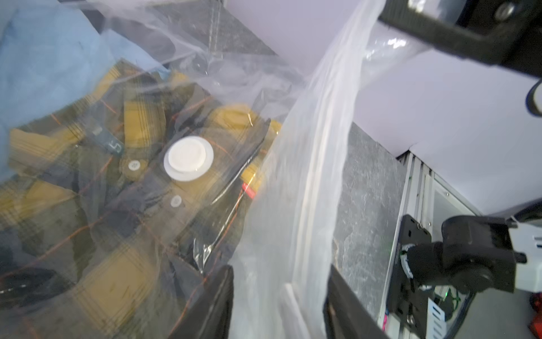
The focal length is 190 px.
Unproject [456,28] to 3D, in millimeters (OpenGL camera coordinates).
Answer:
(93, 65, -95)

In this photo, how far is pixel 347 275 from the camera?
0.303 meters

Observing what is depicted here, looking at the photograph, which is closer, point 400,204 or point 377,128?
point 400,204

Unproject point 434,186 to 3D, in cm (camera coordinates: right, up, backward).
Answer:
(43.9, -4.9, -51.3)

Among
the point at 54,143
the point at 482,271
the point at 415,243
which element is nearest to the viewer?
the point at 54,143

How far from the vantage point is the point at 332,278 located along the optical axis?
0.263ft

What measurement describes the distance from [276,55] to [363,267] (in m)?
0.517

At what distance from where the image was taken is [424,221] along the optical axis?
43.1 centimetres

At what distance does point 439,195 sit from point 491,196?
153mm

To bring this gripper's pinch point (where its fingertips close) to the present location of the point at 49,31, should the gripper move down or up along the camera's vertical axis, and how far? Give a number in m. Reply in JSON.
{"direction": "up", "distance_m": 0.209}

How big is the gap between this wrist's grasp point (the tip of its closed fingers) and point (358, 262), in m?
0.286

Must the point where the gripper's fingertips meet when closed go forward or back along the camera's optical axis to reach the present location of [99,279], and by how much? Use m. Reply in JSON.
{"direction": "forward", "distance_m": 0.099}

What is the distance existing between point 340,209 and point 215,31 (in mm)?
493

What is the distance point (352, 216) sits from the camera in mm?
362

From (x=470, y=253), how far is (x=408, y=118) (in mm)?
355

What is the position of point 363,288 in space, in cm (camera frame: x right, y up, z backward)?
(14.5, -18.1, -30.2)

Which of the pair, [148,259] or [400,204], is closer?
[148,259]

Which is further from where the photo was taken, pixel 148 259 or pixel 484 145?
pixel 484 145

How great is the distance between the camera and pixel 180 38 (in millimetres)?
414

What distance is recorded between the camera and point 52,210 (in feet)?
0.641

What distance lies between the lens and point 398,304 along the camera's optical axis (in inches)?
12.01

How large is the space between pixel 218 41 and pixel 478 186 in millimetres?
771

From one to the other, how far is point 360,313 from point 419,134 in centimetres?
58.9

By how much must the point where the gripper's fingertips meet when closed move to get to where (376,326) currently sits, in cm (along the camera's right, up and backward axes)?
(3.3, 0.3, 3.6)

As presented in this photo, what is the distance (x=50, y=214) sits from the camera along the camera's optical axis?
19.4 cm

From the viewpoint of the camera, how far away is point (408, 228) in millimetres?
391

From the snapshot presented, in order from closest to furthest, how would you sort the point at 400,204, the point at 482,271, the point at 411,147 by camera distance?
the point at 482,271
the point at 400,204
the point at 411,147
